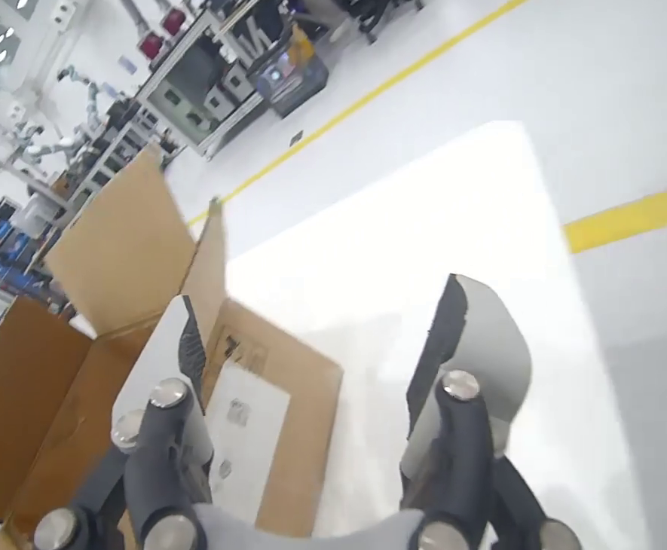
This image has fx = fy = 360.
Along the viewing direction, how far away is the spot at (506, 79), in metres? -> 1.50 m
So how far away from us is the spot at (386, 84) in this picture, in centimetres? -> 218 cm
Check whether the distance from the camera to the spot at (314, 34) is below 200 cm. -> no
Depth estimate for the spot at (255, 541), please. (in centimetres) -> 6 cm
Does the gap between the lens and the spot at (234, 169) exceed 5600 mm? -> no
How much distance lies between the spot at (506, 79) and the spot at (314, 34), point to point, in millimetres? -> 2318 mm
